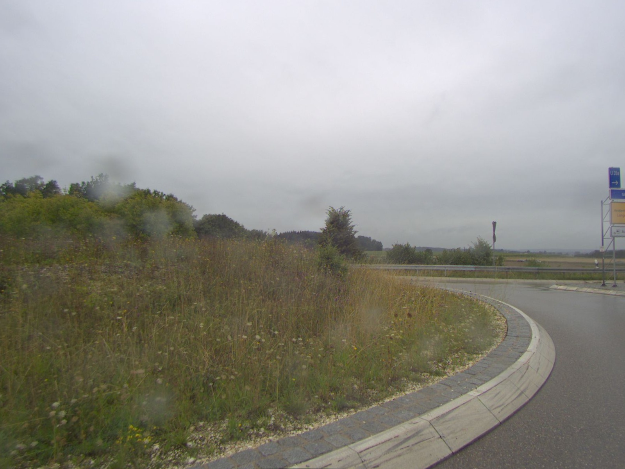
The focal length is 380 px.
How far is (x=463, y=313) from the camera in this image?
25.1ft

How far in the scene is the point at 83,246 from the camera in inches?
293

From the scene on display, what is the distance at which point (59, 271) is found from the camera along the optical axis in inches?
240

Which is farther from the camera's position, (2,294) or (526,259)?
(526,259)

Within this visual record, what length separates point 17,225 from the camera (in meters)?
9.56

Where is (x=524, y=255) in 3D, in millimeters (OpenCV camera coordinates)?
(16352, 1553, 30204)

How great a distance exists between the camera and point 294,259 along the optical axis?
399 inches

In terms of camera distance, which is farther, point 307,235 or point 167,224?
point 167,224

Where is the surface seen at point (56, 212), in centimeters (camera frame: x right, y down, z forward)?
(-732, -60, 1080)

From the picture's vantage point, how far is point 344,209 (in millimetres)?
37834

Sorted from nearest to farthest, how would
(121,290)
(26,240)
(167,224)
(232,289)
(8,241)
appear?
1. (121,290)
2. (232,289)
3. (8,241)
4. (26,240)
5. (167,224)

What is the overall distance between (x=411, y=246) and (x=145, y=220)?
2655cm

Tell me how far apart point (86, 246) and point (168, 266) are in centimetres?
170

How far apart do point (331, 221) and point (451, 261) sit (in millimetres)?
12951

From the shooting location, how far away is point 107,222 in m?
10.8

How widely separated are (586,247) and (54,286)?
2136 cm

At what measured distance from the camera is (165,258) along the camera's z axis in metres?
8.06

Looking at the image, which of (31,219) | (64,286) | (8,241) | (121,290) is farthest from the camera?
(31,219)

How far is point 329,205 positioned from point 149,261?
31.3 meters

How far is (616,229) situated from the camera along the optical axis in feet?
59.1

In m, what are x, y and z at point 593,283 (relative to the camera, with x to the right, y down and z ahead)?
(12.18, 2.06, 17.01)

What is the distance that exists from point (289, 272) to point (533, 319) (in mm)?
4798

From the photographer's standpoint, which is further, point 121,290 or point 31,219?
point 31,219
